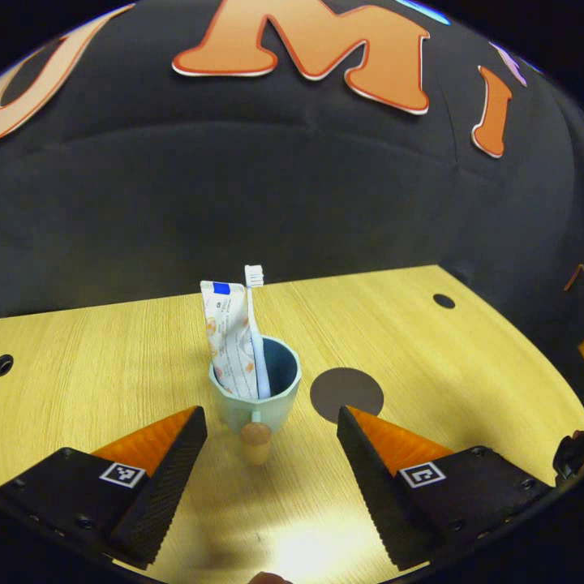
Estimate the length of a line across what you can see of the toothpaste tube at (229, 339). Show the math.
True span: about 3.5 cm
Endpoints: (209, 342), (250, 337)
Span in pixels = sqrt((250 - 209)^2 + (342 - 337)^2) = 41 px
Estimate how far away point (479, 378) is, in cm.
31.5
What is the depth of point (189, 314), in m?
0.434
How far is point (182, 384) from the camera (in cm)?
31.6
